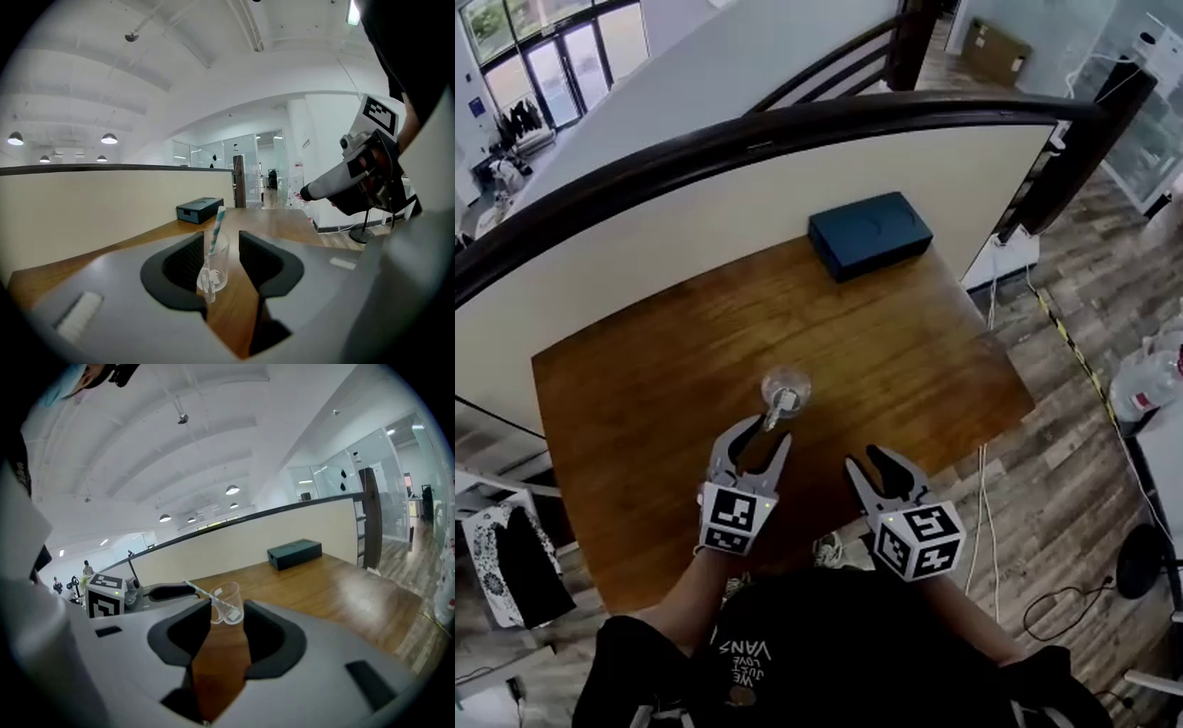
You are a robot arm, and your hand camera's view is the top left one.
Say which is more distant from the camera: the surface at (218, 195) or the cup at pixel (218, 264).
the surface at (218, 195)
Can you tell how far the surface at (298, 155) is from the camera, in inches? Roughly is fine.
96 in
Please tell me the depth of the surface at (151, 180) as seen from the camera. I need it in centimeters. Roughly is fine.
41 cm
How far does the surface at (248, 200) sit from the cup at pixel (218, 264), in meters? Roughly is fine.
3.71 m
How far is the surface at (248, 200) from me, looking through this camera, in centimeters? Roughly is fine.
371 cm
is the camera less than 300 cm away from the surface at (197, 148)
no
